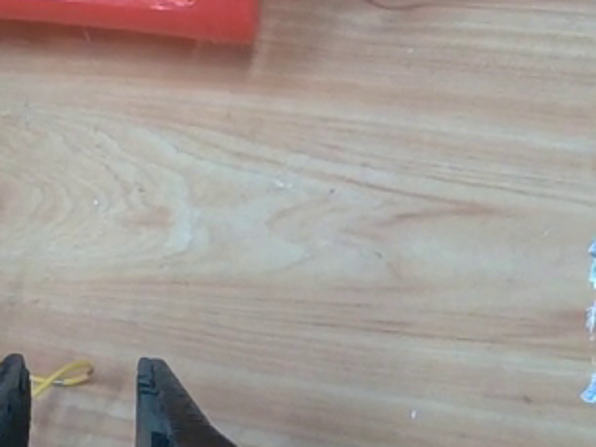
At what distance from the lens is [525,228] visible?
0.22m

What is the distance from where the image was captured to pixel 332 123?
23.6cm

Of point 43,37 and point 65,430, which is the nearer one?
point 65,430

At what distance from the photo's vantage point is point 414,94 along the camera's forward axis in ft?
0.78

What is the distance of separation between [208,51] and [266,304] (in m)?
0.08

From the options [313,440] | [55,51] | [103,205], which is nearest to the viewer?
[313,440]

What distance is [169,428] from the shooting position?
105 mm

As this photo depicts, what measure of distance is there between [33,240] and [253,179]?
2.46 inches

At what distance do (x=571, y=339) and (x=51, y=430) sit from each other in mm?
125

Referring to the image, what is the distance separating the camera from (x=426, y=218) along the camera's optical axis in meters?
0.22

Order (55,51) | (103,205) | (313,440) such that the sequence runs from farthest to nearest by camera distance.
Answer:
(55,51), (103,205), (313,440)

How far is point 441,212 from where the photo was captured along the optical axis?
222 millimetres

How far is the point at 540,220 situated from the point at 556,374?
0.127 ft

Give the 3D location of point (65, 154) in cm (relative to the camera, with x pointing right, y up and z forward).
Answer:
(-6.7, 2.0, 23.5)

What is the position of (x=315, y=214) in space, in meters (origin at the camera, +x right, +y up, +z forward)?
(0.003, 0.002, 0.223)

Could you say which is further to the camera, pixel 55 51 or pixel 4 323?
pixel 55 51

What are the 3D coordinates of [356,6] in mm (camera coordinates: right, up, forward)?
(15, 62, 253)

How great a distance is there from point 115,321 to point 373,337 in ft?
0.21

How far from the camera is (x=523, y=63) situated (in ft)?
0.79

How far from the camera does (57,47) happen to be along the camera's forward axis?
25.3 cm

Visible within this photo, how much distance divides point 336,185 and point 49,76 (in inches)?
3.71

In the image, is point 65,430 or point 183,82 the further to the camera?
point 183,82

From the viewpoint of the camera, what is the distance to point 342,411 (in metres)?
0.20
